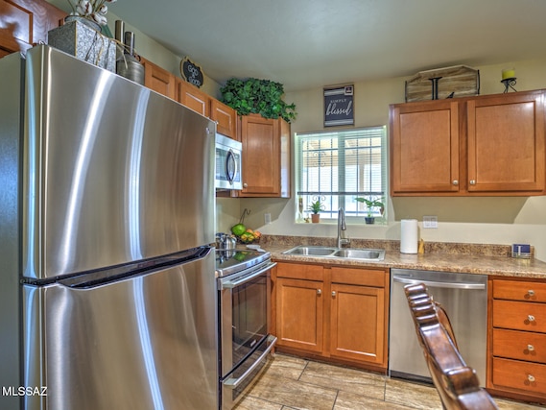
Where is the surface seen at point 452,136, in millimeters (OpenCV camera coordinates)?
(1428, -543, 2359)

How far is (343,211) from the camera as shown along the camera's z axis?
9.44 feet

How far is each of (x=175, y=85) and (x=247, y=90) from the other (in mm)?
971

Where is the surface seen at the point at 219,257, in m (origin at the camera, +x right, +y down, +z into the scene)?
(-0.40, 0.39, 2.20)

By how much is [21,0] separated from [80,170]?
85 cm

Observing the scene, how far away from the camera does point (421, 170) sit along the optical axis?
2446 millimetres

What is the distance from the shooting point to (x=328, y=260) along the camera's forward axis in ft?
7.82

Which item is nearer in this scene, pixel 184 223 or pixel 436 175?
pixel 184 223

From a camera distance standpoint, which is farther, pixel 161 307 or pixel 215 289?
pixel 215 289

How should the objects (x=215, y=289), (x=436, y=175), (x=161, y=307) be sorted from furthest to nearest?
1. (x=436, y=175)
2. (x=215, y=289)
3. (x=161, y=307)

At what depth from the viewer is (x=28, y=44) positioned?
116 centimetres

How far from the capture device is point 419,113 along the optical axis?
8.00ft

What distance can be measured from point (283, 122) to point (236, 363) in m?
2.19

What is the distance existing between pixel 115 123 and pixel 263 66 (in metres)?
1.94

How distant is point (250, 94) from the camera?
2869 millimetres

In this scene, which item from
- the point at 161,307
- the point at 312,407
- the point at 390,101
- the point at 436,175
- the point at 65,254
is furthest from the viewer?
the point at 390,101

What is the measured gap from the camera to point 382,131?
292cm

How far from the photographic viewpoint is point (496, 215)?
2.56m

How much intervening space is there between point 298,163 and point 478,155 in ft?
5.26

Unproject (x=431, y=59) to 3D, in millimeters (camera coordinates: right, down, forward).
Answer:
(1309, -1207, 2450)

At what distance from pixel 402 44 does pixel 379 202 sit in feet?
4.53

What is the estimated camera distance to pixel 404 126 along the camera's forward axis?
248 cm
